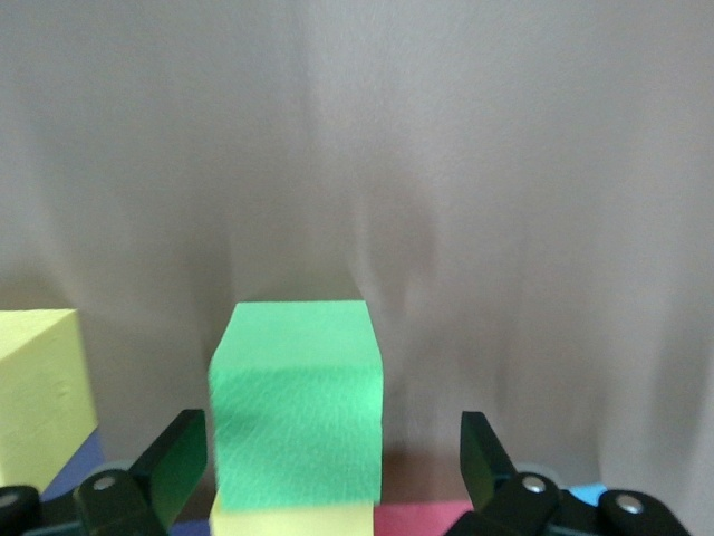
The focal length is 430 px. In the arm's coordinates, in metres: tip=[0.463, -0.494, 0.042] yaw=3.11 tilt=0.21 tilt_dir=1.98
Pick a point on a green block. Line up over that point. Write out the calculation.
Green block: at (297, 408)
Spot straight below the gripper: (333, 436)
Gap right in the picture ≈ -0.012 m
Gap up in the picture ≈ 0.023 m
Picture right, in the arm's axes = (cos(yaw), sin(yaw)) = (cos(3.11), sin(3.11)) = (-1.000, 0.032)
Picture up, in the arm's axes = (-sin(yaw), cos(yaw)) = (-0.032, -1.000)
Move = gap right × picture right + gap up × picture up = -0.012 × (-1.000, 0.032) + 0.023 × (-0.032, -1.000) = (0.011, -0.023) m
Target = tip + move = (0.463, -0.494) + (0.011, -0.023) = (0.474, -0.517) m
Length of the move = √(0.011² + (-0.023)²) = 0.025 m
Already lined up (within 0.02 m)? 0.025 ≥ 0.02, so no
